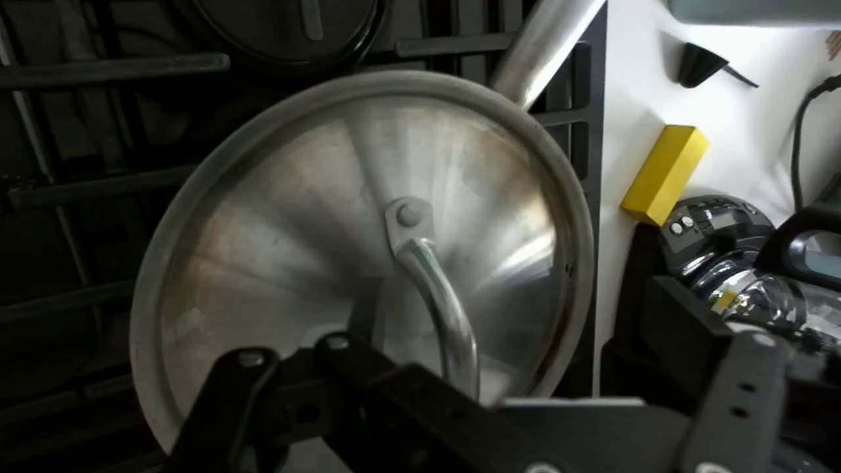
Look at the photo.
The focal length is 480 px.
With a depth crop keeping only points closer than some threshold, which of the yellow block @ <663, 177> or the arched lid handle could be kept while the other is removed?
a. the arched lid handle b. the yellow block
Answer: a. the arched lid handle
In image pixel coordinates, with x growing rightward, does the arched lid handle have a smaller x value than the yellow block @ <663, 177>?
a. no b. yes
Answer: b. yes
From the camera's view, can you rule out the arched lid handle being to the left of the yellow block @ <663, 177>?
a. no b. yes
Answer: a. no
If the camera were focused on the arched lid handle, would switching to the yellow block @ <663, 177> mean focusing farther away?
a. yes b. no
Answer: a. yes
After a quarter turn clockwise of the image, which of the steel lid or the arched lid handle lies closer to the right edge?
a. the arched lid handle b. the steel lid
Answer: b. the steel lid
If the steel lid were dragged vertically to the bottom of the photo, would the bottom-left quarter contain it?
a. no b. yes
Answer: b. yes
